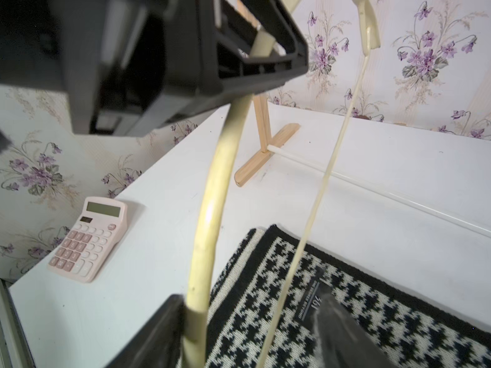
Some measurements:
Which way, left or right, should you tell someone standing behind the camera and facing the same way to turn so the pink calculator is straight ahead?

left

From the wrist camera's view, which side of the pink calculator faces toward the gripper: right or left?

right

